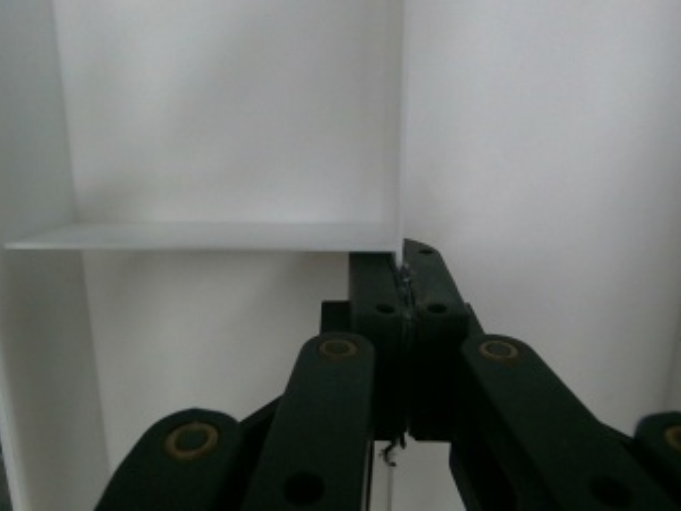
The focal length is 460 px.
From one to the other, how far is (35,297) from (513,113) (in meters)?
0.164

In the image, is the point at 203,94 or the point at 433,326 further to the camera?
the point at 203,94

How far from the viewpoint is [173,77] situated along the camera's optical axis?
0.523ft

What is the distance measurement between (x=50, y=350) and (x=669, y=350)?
219 millimetres

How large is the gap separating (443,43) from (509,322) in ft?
0.326

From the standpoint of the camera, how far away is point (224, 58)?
0.156 metres

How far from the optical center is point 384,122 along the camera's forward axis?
0.504 ft

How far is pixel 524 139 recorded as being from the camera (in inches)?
6.18

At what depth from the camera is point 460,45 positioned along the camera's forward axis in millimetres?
148

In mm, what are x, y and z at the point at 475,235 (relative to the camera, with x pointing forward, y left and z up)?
(163, -48, 7)

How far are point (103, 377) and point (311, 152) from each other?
4.67 inches

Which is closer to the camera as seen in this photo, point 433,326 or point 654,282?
point 433,326

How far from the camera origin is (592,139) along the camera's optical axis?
6.13 inches

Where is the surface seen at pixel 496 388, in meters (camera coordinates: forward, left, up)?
(0.065, -0.022, -0.019)

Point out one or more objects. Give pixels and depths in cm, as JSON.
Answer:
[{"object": "tray", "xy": [562, 139], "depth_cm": 15.6}]

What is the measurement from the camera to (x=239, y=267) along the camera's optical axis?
0.553 ft

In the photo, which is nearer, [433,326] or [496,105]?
[433,326]

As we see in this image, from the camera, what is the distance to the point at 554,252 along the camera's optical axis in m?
0.163
